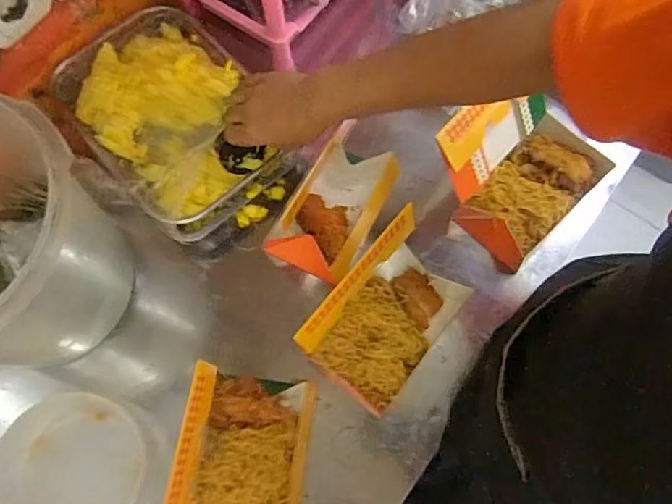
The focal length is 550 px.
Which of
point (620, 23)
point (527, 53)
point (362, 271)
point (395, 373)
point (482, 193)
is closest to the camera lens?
point (620, 23)

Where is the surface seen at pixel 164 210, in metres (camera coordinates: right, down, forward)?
(-0.212, -0.052, 0.690)

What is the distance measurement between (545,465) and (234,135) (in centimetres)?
46.3

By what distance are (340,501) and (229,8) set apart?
63.5 cm

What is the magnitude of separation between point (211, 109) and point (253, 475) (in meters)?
0.460

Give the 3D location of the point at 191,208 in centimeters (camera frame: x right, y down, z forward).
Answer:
(-17.9, -5.5, 69.2)

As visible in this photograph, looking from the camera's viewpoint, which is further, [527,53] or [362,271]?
[362,271]

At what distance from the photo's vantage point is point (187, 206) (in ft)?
2.271

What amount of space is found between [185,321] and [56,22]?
1.556ft

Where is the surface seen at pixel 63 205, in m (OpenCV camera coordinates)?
(-0.238, -0.041, 0.495)

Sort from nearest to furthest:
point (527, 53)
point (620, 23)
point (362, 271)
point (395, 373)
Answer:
point (620, 23) → point (527, 53) → point (362, 271) → point (395, 373)

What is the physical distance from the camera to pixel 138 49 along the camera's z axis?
0.749 meters

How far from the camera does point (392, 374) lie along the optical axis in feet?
1.983

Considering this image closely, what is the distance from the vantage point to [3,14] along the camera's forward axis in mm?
604

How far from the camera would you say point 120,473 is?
61.9cm

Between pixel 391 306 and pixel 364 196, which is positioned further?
pixel 364 196

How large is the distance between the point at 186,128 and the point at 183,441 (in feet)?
1.426

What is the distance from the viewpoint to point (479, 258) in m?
0.701

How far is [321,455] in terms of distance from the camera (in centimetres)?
62.2

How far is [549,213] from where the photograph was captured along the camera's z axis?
25.49 inches

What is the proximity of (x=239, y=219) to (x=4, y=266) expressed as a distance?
259mm

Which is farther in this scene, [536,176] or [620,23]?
[536,176]

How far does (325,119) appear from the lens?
549mm
